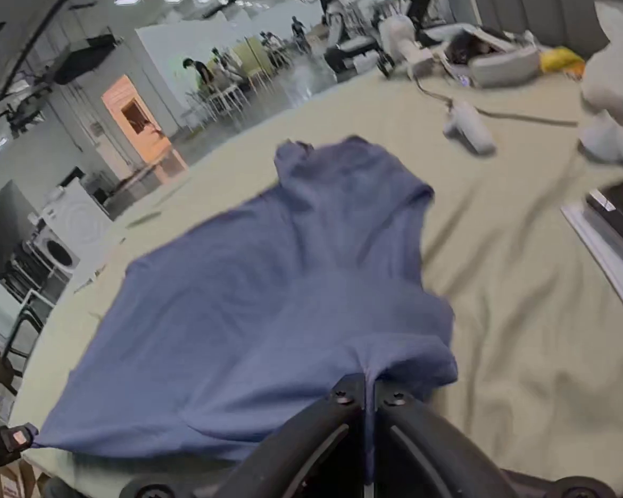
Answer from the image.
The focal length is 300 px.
more distant: the point at <553, 196> or the point at <558, 143>:
point at <558, 143>
the point at <266, 113> → the point at <206, 147> length (m):
1.121
closest between the point at <284, 65> and the point at <206, 147>:
point at <206, 147>
viewer distance to the point at <574, 99> (m):
0.325
range the point at <484, 398> to the point at <553, 196> (m):
0.225
the point at <266, 113> camera depth (m):
3.825
distance camera to the point at <484, 398> (m):
0.166
